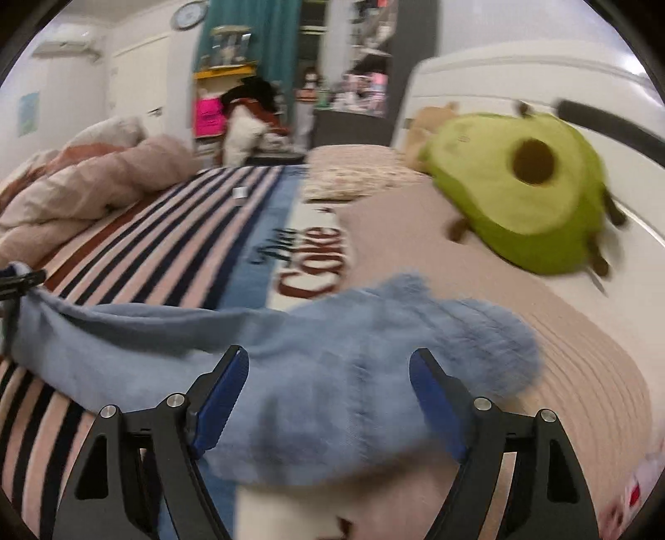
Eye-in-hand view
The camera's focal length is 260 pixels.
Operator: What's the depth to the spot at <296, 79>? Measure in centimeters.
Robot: 202.2 cm
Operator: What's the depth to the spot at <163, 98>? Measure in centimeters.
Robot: 189.8 cm
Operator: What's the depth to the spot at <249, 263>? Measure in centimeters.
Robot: 41.5 cm
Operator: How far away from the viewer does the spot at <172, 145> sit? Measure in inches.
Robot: 27.7 in
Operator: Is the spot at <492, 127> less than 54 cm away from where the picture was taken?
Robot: yes
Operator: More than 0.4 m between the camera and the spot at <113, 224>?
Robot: yes
